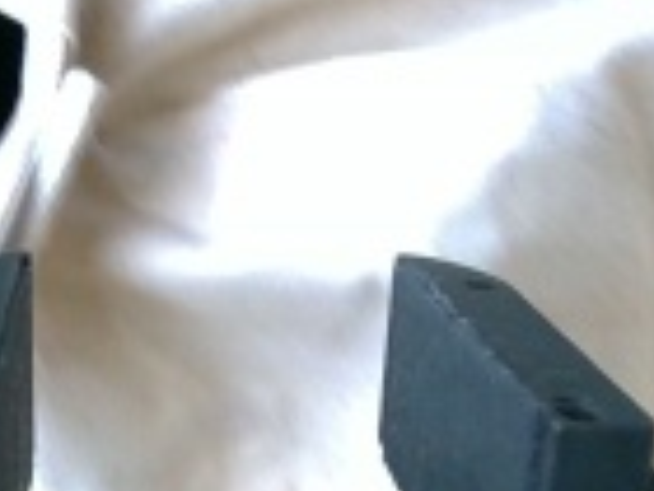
Measure how far the white cap located at 399,133 and point 259,231 are from each other. About 29 millimetres apart.
How far away from the viewer does the white cap located at 399,133 sit? Its depth is about 175 millimetres.
Using depth, how far is point 614,77 from point 49,166? Straight line: 100 millimetres.
I need to know: is point 399,123 nearer the camera than point 49,166 is? no
Measure how far point 600,49 and point 348,198 are from each other. My estimate is 53 millimetres.
How far is point 203,175 from where the picture was taken? Depth: 173 millimetres.
How far does point 614,77 lie from the point of view of this shot? 188 millimetres, roughly.
